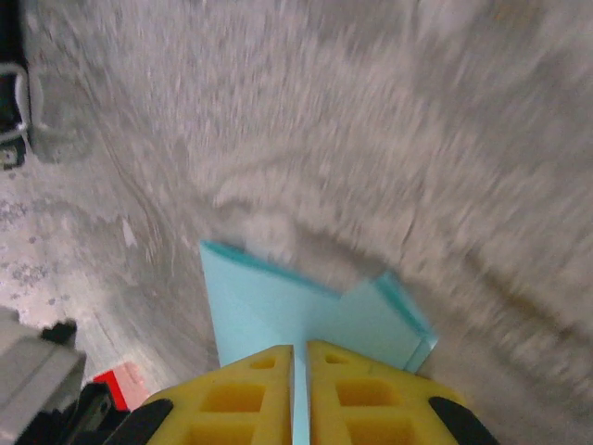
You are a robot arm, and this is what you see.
Find the distance between point (40, 387) and the camera. (Unit: mm) Roughly is fine. Answer in JSON.
=> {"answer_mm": 117}
Find the distance between point (265, 95) and the camera. (Unit: mm) Roughly is fine. Answer in JSON.
=> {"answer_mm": 85}
Check whether the distance from the camera to point (371, 79) is below 40 mm. Answer in JSON.
=> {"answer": false}
Could you work out the distance between point (40, 387) and point (336, 79)? (Unit: mm) Roughly is fine. Answer in JSON.
=> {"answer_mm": 131}
